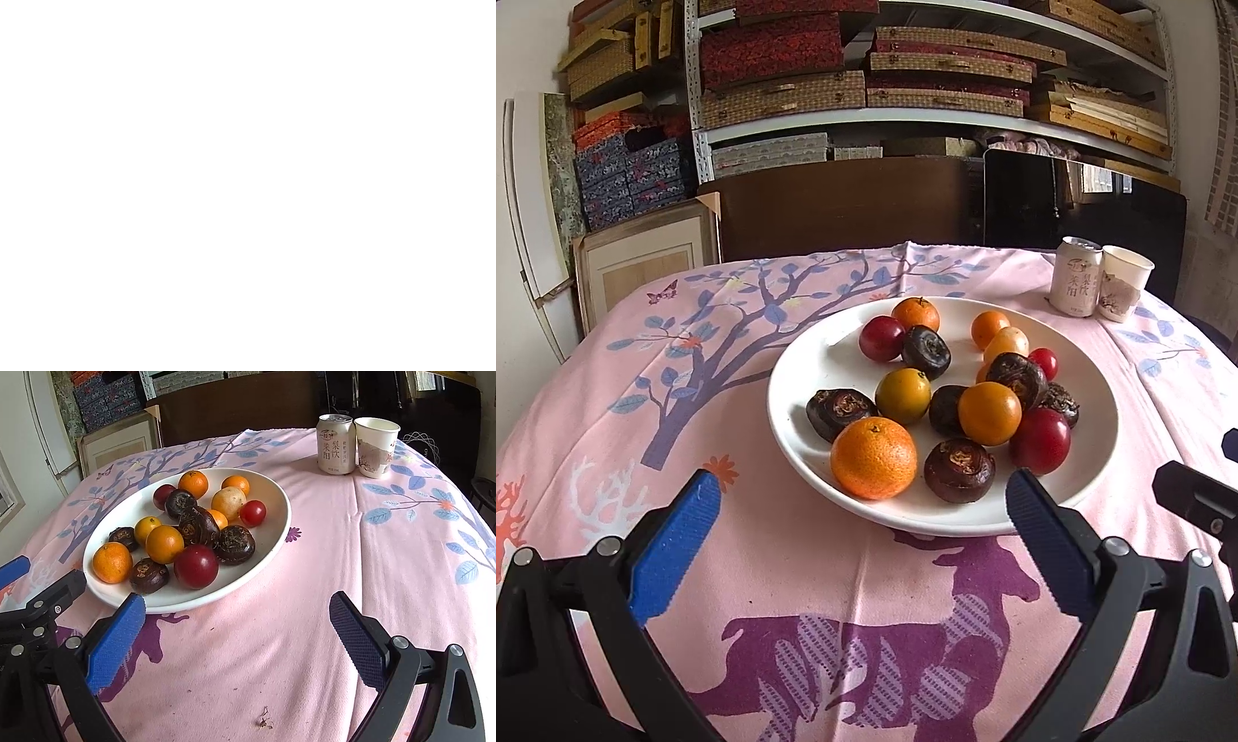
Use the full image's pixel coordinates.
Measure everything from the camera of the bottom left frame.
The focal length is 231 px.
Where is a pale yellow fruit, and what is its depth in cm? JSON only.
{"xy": [229, 503], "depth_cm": 26.3}
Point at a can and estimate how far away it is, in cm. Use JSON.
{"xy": [336, 443], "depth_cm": 30.7}
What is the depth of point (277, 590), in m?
0.205
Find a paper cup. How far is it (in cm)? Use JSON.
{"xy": [375, 447], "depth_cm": 27.6}
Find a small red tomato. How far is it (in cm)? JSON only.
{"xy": [253, 513], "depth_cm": 25.7}
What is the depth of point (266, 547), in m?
0.225
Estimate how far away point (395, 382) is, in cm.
70.5
